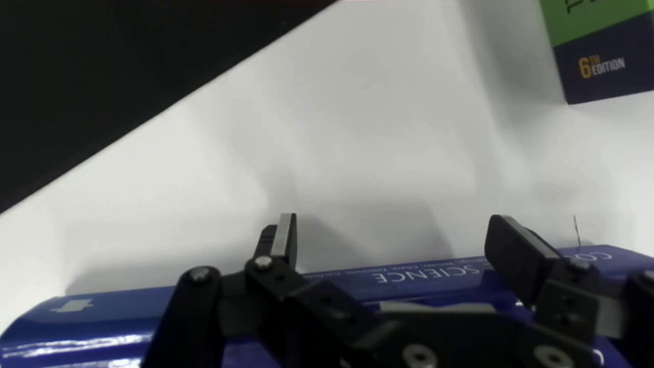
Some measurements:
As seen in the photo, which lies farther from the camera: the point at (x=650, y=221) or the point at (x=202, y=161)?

The point at (x=650, y=221) is the farther one.

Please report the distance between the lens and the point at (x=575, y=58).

Roughly 18.7 centimeters from the viewpoint.

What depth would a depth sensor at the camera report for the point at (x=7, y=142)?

15.4 centimeters, roughly.

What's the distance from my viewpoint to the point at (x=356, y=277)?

16.2 centimeters, roughly.

